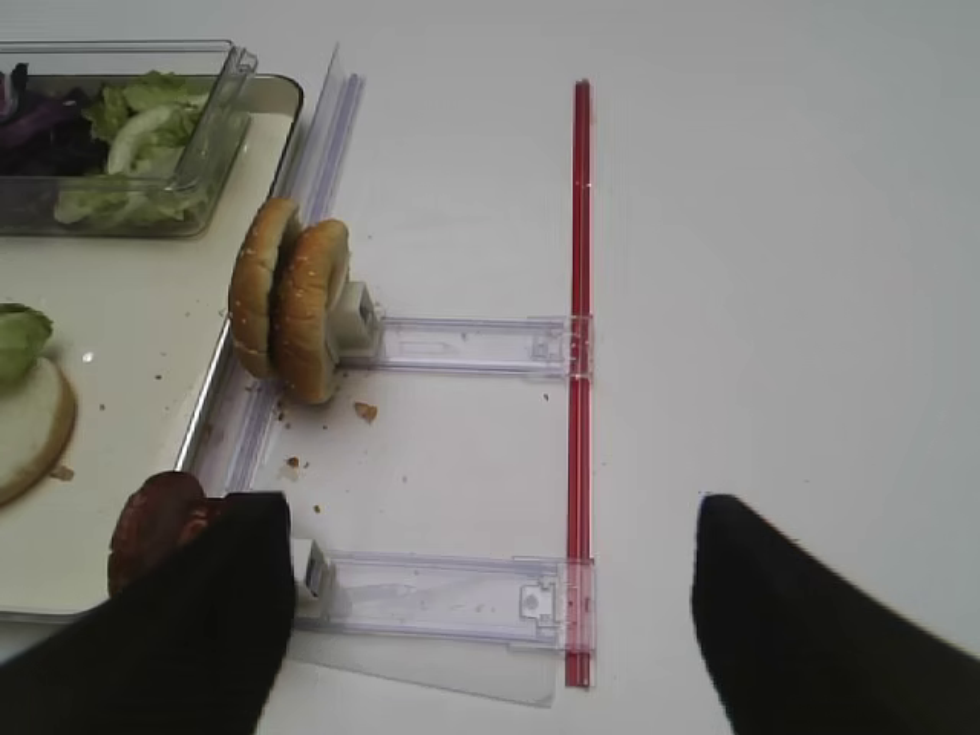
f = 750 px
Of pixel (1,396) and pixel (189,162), pixel (1,396) is lower.
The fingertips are 0.216 meters off the table.
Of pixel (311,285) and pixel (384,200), pixel (384,200) is lower.
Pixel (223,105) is 0.037 meters above the table.
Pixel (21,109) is 0.031 meters above the table.
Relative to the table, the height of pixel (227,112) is 0.030 meters.
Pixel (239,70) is 0.043 meters above the table.
